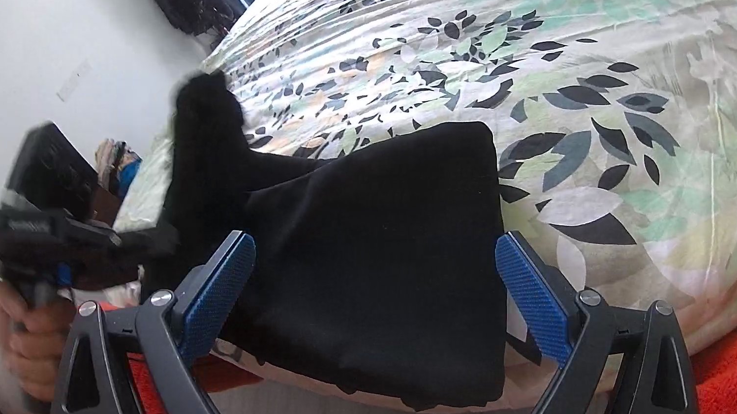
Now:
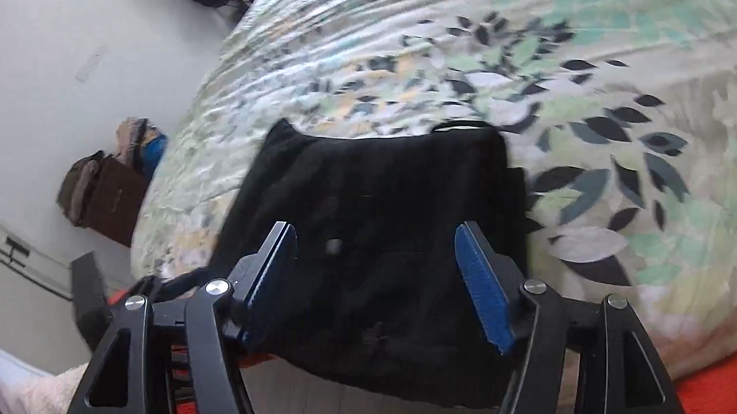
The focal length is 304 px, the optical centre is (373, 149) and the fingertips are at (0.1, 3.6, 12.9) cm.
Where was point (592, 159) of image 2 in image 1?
[571, 123]
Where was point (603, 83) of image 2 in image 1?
[575, 58]
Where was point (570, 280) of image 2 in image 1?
[566, 245]
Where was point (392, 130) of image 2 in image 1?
[362, 119]
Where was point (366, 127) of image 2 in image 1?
[336, 119]
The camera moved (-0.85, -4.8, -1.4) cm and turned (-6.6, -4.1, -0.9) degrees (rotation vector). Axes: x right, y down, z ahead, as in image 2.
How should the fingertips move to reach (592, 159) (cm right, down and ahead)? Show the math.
Match in image 1: (571, 123)
Lens distortion: too large to triangulate
Estimated depth ≈ 20.0 cm
Right of the camera ≈ 17.8 cm
Down from the camera ≈ 0.8 cm
Offset = (right, down, depth) − fingertips = (17.8, 0.8, 20.0) − (0.1, 3.6, 12.9) = (17.7, -2.8, 7.1) cm
Would closing now pinch that exact spot? no
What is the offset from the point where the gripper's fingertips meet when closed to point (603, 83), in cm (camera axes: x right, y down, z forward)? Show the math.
Match in image 1: (575, 58)
Lens distortion: too large to triangulate
Estimated depth ≈ 22.5 cm
Right of the camera ≈ 22.2 cm
Down from the camera ≈ -6.3 cm
Offset = (right, down, depth) − fingertips = (22.2, -6.3, 22.5) − (0.1, 3.6, 12.9) = (22.1, -9.9, 9.6) cm
Would closing now pinch that exact spot? no
